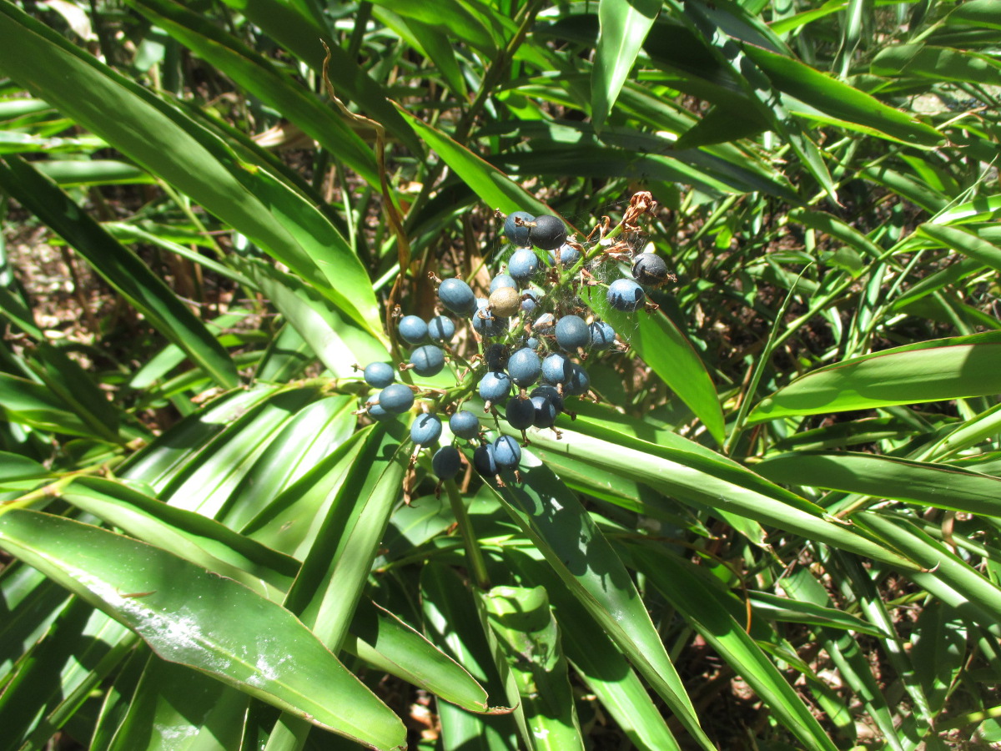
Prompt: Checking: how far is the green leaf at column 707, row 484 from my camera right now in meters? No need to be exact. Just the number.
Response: 0.27

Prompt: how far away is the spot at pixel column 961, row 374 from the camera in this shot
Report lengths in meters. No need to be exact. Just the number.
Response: 0.26

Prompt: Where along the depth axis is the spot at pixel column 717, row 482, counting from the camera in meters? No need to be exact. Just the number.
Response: 0.27

